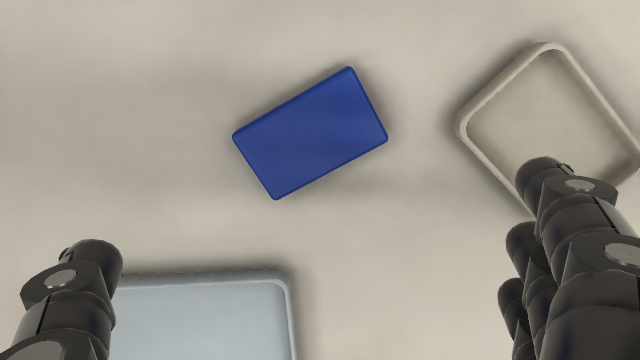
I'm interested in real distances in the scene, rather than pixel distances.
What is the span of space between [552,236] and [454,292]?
0.18 m

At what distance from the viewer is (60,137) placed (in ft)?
0.69

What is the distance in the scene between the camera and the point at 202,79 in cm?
19.9

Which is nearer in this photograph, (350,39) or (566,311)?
(566,311)

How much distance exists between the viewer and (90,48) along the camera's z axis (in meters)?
0.19

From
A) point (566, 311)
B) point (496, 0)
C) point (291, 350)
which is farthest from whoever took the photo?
point (291, 350)

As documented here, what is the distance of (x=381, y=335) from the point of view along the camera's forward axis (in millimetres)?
261

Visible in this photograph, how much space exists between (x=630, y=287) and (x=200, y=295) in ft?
0.75

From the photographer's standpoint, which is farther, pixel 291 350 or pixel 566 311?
pixel 291 350

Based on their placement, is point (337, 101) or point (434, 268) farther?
point (434, 268)

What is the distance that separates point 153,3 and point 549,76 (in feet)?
0.66

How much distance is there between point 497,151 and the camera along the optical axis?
0.21 m

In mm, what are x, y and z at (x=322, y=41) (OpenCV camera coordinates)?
(1, -69, 193)

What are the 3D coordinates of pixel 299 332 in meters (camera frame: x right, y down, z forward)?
(-0.014, 0.103, 0.259)

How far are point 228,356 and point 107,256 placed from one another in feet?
0.55

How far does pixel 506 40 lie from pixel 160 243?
223mm

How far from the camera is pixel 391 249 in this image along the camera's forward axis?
0.24m

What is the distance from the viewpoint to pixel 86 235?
0.23m

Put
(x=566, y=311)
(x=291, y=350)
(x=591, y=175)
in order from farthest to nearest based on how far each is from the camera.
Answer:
1. (x=291, y=350)
2. (x=591, y=175)
3. (x=566, y=311)

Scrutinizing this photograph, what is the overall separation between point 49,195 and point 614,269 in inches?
10.19

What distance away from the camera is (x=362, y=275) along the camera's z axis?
24.3cm

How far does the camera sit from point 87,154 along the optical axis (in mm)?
213

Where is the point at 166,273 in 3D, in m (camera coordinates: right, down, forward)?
(-0.096, 0.059, 0.242)
